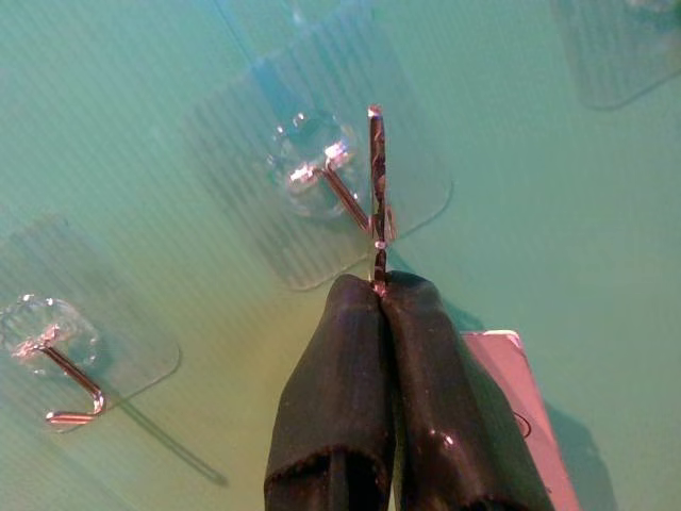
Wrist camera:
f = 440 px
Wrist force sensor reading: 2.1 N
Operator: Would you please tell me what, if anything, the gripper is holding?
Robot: It is holding a thin, shiny metallic object between its fingertips.
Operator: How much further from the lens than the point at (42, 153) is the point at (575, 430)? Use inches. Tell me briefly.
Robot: Around 2.2 inches deeper.
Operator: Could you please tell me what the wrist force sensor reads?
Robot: 2.1 N
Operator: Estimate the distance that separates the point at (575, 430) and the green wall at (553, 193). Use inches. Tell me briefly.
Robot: Close to 3.7 inches.
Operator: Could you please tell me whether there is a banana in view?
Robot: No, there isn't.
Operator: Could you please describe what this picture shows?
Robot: A dark two-fingered gripper is in front of a green surface that has clear plastic pads with metal hooks on it.
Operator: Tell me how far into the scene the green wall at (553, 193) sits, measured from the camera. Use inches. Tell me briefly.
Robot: Looks like 4.6 inches.
